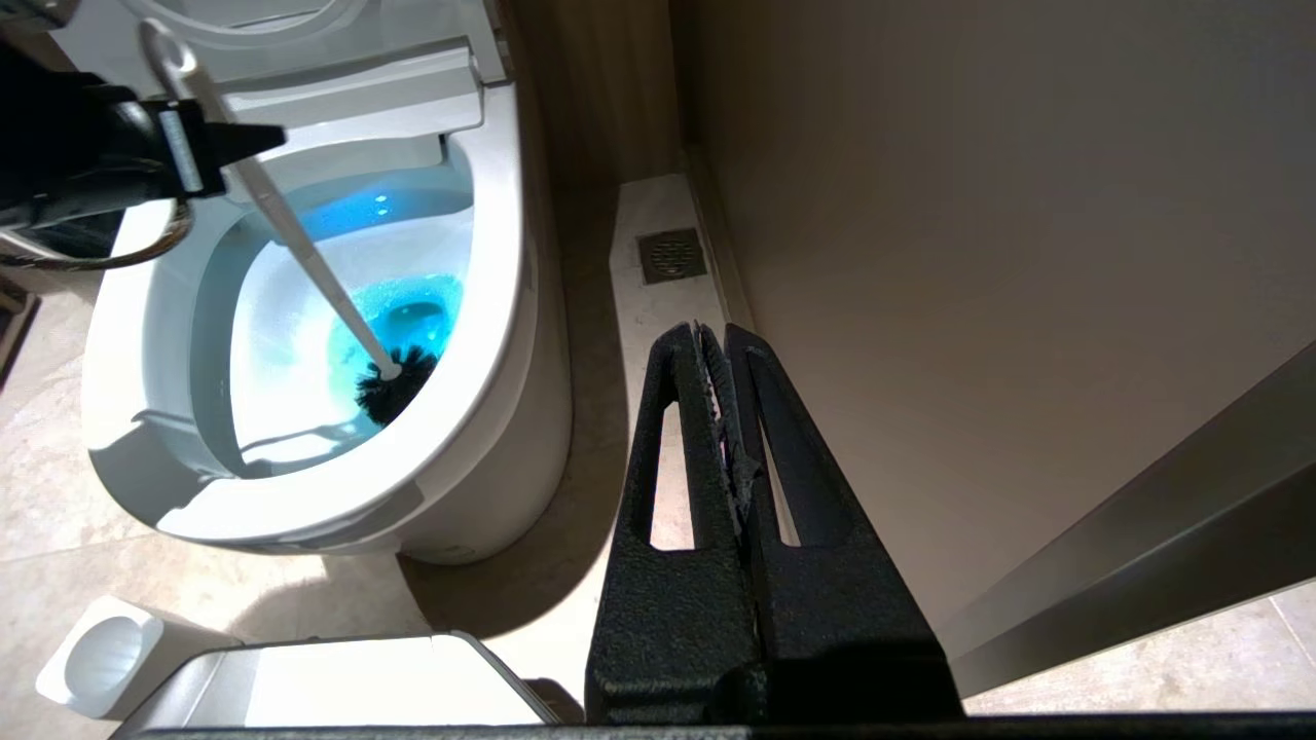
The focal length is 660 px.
Q: the floor drain or the empty white brush holder nearer to camera
A: empty white brush holder
Q: Width of the floor drain please. Give it in inches.
A: 4.0
Q: How far is the empty white brush holder to the floor drain (inches)?
A: 34.4
